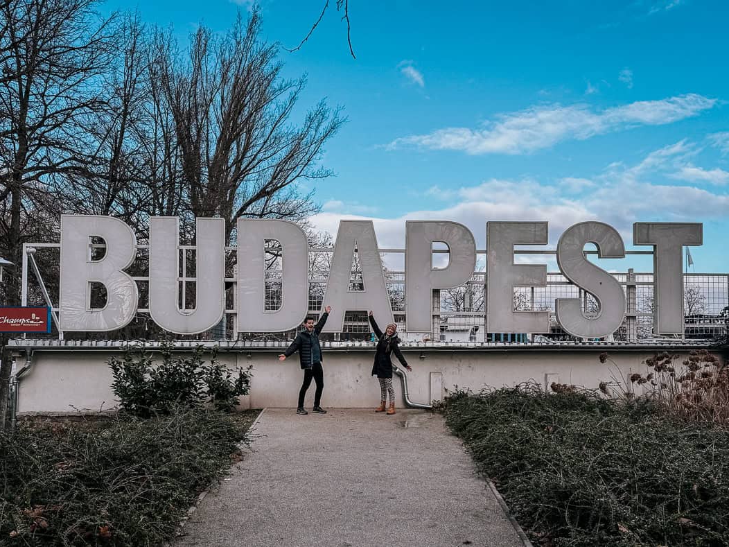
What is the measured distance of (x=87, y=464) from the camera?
250 inches

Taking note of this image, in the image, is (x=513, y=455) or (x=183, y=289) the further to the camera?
(x=183, y=289)

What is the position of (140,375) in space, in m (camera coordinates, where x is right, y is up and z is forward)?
(-4.02, -1.83, 11.89)

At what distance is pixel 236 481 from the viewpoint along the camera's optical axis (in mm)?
7705

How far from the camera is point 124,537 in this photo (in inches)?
208

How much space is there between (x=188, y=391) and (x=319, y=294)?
146 inches

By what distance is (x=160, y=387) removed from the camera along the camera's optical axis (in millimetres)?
11859

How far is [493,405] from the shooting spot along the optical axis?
11.5 meters

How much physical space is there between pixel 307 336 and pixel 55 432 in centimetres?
546

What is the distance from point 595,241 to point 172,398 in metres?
9.21

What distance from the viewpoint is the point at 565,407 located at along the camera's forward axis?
10.9m

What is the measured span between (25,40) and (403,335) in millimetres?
12486

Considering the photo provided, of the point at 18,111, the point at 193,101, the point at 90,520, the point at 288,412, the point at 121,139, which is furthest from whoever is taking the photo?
the point at 193,101

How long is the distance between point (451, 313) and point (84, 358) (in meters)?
7.74

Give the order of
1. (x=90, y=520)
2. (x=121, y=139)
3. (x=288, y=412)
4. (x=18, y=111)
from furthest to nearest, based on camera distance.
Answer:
(x=121, y=139)
(x=18, y=111)
(x=288, y=412)
(x=90, y=520)

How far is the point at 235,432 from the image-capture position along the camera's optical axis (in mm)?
9707

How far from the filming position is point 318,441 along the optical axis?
10.3 m

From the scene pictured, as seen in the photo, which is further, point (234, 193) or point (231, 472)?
point (234, 193)

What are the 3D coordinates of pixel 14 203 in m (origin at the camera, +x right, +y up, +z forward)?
(-9.59, 1.91, 18.17)

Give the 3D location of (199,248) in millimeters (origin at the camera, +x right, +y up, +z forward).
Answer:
(-3417, 517, 13764)

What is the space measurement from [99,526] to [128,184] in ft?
57.0

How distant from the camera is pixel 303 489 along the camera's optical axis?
7.39 meters
